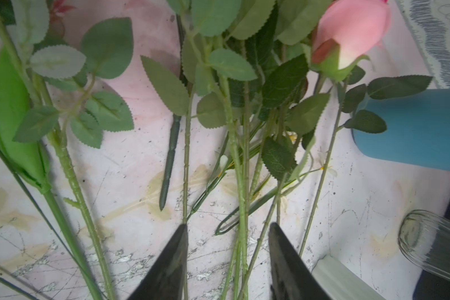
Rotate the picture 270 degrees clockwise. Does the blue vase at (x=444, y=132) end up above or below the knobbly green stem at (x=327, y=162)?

above

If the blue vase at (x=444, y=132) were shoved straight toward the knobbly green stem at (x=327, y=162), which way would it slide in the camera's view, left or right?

left

